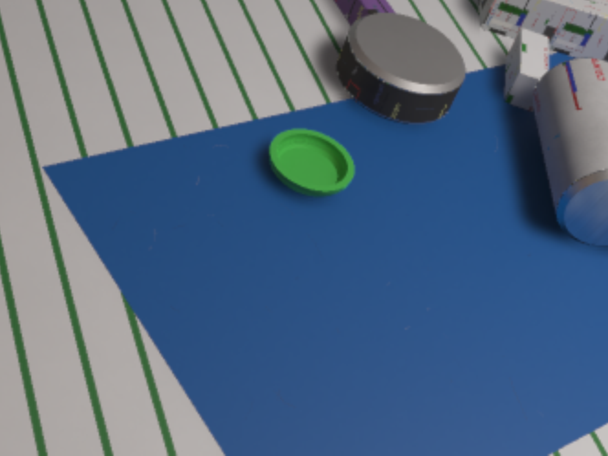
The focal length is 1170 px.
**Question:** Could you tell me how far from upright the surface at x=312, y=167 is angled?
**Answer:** 90 deg

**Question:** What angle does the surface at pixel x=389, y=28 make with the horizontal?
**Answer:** 0 deg

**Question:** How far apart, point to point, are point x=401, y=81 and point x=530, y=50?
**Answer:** 5.3 inches

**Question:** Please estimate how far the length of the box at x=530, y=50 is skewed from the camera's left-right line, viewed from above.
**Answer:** 80 deg

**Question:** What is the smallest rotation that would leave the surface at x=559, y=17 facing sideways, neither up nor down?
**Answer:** 0 deg

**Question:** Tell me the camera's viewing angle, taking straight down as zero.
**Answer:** 47 deg

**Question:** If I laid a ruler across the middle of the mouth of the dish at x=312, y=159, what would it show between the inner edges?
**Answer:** 1.8 inches

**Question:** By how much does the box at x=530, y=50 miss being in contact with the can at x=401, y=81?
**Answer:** 1.8 inches

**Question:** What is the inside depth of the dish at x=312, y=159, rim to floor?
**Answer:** 0.4 inches

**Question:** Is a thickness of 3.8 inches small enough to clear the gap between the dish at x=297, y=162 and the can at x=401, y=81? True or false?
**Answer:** false

